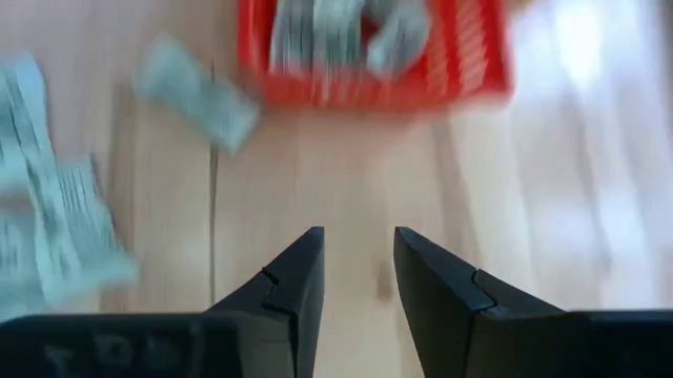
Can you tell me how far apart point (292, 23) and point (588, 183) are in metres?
0.203

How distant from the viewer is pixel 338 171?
177 millimetres

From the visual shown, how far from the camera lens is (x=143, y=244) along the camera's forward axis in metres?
0.148

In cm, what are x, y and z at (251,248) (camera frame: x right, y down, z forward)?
(-3.8, 2.8, 15.9)

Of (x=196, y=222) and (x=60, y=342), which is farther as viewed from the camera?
(x=196, y=222)

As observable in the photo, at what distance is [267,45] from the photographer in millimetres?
169

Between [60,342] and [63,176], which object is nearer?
[60,342]

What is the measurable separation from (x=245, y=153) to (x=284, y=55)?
0.051 metres

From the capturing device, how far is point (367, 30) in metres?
0.190

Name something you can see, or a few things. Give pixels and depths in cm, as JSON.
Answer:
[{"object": "basket", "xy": [368, 95], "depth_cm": 14.1}]

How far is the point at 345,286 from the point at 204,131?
0.098 meters

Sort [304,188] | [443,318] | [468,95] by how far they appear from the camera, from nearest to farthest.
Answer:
1. [443,318]
2. [468,95]
3. [304,188]

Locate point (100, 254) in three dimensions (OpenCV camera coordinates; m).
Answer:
(-0.095, 0.027, 0.138)

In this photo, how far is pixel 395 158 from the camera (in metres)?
0.186

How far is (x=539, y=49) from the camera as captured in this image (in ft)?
0.749

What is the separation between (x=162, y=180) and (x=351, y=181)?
90mm

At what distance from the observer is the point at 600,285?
0.202 m

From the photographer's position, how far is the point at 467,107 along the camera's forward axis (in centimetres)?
20.5
